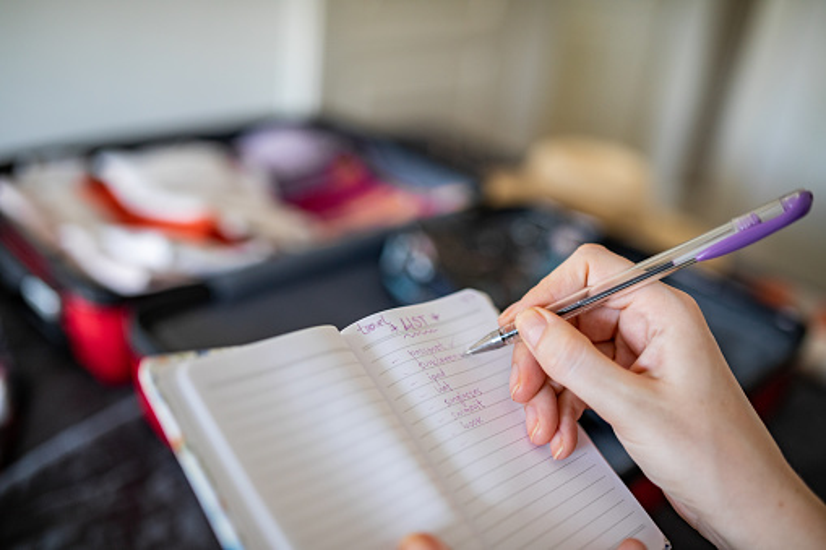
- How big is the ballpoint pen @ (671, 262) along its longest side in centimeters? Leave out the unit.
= 14.2
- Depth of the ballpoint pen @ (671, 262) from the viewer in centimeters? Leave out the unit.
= 37.3
